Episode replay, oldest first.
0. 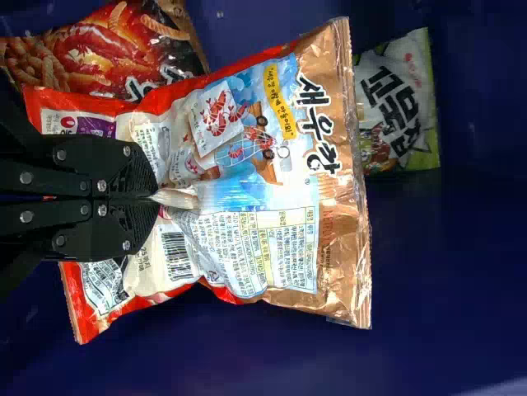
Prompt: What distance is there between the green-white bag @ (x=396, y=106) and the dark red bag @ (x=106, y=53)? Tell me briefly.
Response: Estimated: 25.5 centimeters.

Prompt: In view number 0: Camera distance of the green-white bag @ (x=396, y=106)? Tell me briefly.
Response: Looks like 30.4 centimeters.

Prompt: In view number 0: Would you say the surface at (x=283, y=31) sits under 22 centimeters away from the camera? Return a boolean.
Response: false

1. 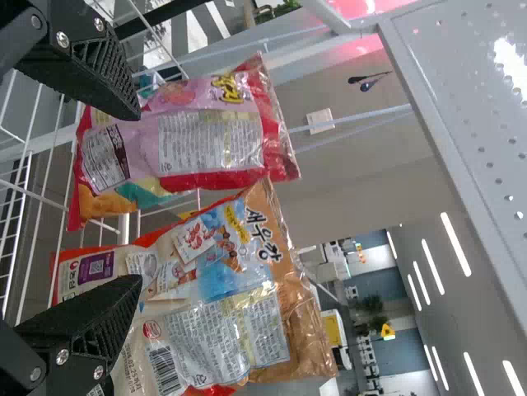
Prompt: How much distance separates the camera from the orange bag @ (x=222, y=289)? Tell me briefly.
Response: Close to 24.2 centimeters.

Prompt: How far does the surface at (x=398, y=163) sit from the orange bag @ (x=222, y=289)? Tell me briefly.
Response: About 126.2 centimeters.

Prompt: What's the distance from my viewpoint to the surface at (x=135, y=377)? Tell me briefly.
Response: Somewhere near 23.2 centimeters.

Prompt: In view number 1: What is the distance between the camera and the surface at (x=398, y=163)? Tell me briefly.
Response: Estimated at 134.4 centimeters.

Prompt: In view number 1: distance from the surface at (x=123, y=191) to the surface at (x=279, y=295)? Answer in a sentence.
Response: It's about 17.9 centimeters.

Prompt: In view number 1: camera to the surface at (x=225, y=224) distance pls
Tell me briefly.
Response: Approximately 27.2 centimeters.

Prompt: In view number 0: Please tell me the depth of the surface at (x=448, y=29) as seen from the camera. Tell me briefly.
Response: Looks like 28.9 centimeters.

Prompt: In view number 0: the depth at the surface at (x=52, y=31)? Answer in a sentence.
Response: It's 25.4 centimeters away.

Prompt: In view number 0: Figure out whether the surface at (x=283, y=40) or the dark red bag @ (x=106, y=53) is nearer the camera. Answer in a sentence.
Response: The dark red bag @ (x=106, y=53) is closer.

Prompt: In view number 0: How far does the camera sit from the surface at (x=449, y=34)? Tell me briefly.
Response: Looks like 28.7 centimeters.

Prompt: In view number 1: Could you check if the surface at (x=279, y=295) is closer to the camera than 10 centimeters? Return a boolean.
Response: false

